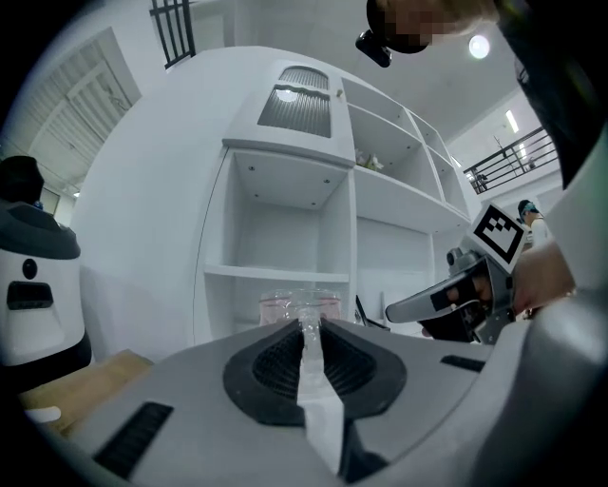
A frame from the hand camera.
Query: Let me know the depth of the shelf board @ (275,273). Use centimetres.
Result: Estimated at 22.9 cm.
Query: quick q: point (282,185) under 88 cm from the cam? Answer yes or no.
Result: yes
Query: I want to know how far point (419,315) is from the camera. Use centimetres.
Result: 12.9 cm, roughly.
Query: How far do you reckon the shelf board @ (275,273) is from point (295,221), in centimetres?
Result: I'd say 30.3 cm.
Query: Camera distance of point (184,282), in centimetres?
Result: About 37.4 cm from the camera.
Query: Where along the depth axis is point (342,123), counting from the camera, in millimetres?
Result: Its depth is about 314 mm.
